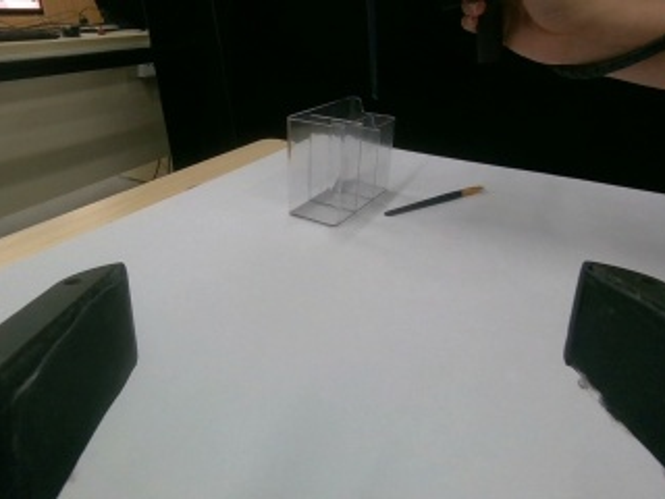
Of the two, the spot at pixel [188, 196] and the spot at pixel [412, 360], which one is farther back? spot at pixel [188, 196]
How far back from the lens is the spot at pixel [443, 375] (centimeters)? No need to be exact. 28
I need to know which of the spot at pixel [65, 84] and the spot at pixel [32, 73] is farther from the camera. spot at pixel [65, 84]
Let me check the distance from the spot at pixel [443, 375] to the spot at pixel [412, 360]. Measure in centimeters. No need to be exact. 2
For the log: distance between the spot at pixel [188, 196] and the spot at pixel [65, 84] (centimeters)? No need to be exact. 130
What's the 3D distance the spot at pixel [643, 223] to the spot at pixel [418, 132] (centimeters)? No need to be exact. 69
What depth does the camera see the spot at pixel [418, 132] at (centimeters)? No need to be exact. 111
